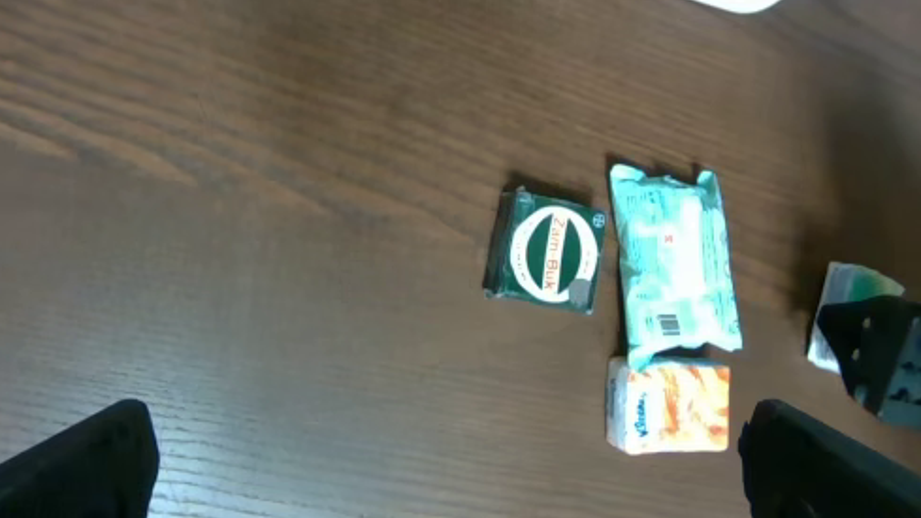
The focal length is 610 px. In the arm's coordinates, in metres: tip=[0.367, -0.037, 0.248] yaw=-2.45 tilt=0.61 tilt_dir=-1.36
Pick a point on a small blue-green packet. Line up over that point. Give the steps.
Small blue-green packet: pixel (675, 272)
Going straight down, the gripper lands at: (298, 315)
Error right in the picture ~ 0.221 m
Error up in the picture ~ 0.026 m
Picture right, in the arm's axes = (cos(yaw), sin(yaw)) = (cos(-2.45), sin(-2.45)) = (-0.770, -0.638)
Picture up, in the arm's axes = (-sin(yaw), cos(yaw)) = (0.638, -0.770)
Move = error right * picture right + error up * picture up = 0.221 * (-0.770, -0.638) + 0.026 * (0.638, -0.770) = (-0.154, -0.161) m
New position = tip + move = (0.367, -0.037) + (-0.154, -0.161) = (0.213, -0.198) m
Distance to move = sqrt((-0.154)**2 + (-0.161)**2) = 0.223 m
Already lined up (within 0.02 m)? 0.223 >= 0.02, so no
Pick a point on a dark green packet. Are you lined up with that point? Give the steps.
Dark green packet: pixel (549, 230)
Going straight down, the gripper lands at: (298, 315)
Error right in the picture ~ 0.140 m
Error up in the picture ~ 0.049 m
Picture right, in the arm's axes = (cos(yaw), sin(yaw)) = (cos(-2.45), sin(-2.45)) = (-0.770, -0.638)
Picture up, in the arm's axes = (-sin(yaw), cos(yaw)) = (0.638, -0.770)
Move = error right * picture right + error up * picture up = 0.140 * (-0.770, -0.638) + 0.049 * (0.638, -0.770) = (-0.077, -0.127) m
New position = tip + move = (0.367, -0.037) + (-0.077, -0.127) = (0.290, -0.164) m
Distance to move = sqrt((-0.077)**2 + (-0.127)**2) = 0.149 m
Lined up (within 0.02 m)? 0.149 >= 0.02, so no
